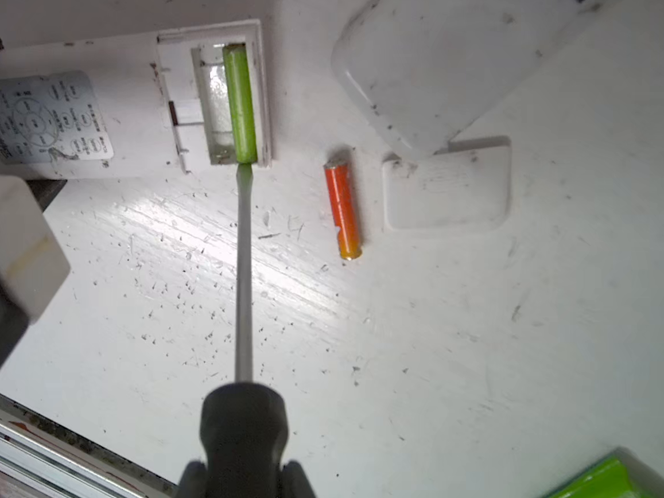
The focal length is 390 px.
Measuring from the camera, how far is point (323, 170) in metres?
0.17

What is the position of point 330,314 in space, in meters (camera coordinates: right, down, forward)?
(-0.002, 0.032, 0.207)

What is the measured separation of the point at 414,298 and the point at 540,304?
2.13 inches

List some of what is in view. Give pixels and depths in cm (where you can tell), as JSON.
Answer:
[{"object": "black-handled screwdriver", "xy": [244, 277]}, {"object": "lime-green cylindrical battery", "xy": [241, 100], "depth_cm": 14.9}]

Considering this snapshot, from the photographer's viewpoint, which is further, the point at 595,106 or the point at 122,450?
the point at 122,450

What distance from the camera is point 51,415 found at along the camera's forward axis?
9.68 inches

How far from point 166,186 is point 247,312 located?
9.9 centimetres

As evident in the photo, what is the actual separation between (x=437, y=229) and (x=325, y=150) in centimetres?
5.9

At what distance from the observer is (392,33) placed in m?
0.14

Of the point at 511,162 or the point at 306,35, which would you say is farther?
the point at 511,162

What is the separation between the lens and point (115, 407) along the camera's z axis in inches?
9.45

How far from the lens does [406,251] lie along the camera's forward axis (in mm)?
193

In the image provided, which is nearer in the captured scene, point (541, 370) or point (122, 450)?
point (541, 370)

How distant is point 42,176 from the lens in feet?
0.53

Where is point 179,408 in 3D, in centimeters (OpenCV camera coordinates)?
(-10.0, 9.9, 23.8)

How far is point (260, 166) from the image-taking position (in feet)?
0.56

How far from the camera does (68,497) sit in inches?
11.04

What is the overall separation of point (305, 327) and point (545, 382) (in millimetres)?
120
